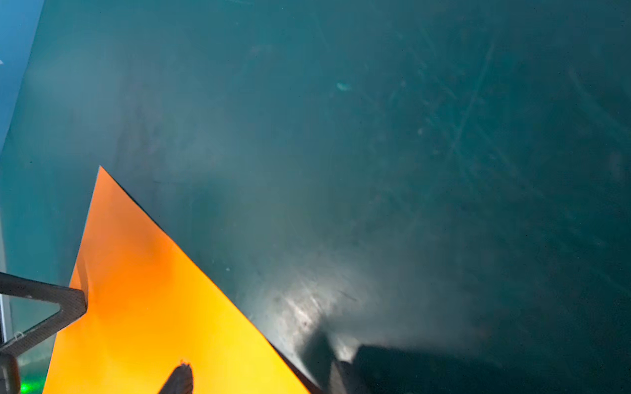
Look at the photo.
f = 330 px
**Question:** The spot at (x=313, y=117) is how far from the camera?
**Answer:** 111 mm

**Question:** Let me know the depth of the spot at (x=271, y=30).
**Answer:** 123 mm

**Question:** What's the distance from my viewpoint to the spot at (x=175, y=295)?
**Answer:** 145 mm

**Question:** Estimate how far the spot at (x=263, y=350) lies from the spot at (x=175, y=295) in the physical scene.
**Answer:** 56 mm

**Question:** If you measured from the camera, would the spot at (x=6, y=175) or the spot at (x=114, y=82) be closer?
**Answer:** The spot at (x=114, y=82)

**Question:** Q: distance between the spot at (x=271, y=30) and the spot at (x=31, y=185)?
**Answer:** 330 mm

